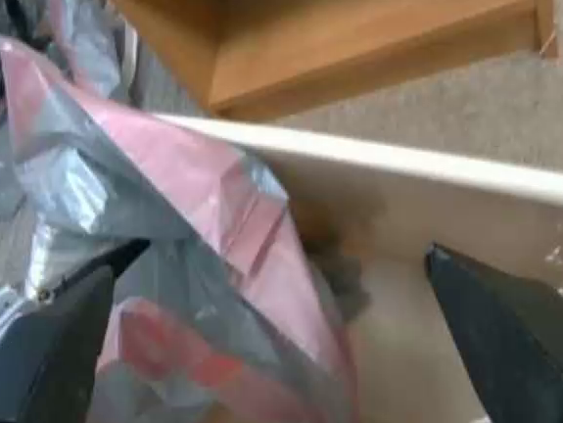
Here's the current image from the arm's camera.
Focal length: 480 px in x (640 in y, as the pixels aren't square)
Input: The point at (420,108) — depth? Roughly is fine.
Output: roughly 22 in
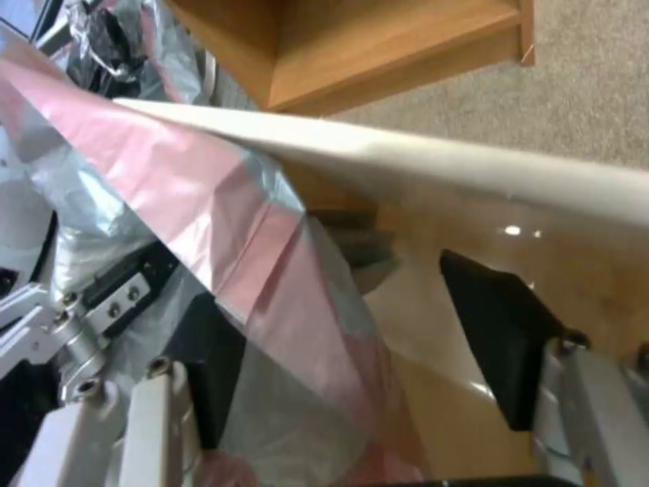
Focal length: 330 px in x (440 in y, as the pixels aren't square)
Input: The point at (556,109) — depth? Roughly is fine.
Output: roughly 15 in
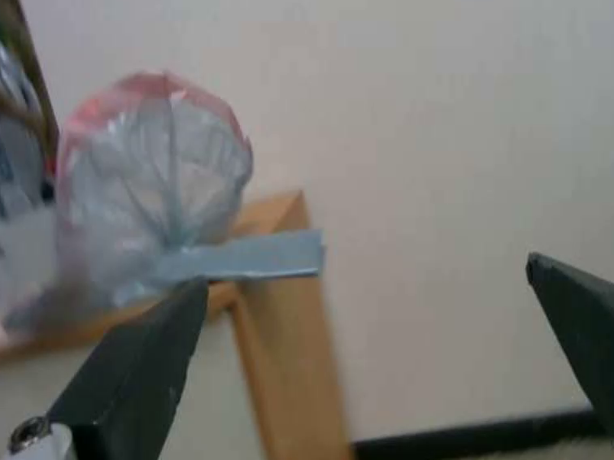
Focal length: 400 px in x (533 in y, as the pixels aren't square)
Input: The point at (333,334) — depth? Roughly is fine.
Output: roughly 31 in
